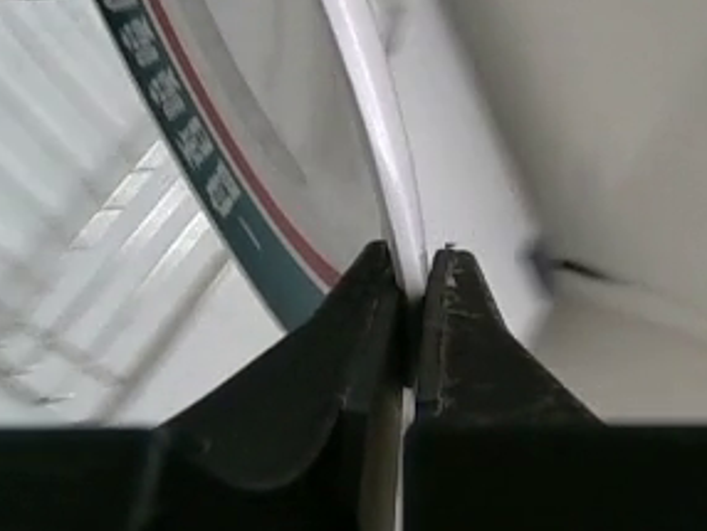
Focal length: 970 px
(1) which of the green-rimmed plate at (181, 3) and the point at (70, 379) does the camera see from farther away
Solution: point at (70, 379)
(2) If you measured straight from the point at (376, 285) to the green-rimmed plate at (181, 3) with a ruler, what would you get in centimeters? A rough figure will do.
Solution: 10
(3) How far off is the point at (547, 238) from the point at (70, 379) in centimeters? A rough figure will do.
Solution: 62
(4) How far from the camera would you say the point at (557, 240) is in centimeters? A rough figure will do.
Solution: 111
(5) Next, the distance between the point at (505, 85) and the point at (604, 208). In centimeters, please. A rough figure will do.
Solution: 19
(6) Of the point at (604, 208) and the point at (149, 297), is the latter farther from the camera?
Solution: no
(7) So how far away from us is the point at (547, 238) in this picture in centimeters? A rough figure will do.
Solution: 110
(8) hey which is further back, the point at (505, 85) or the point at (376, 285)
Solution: point at (505, 85)
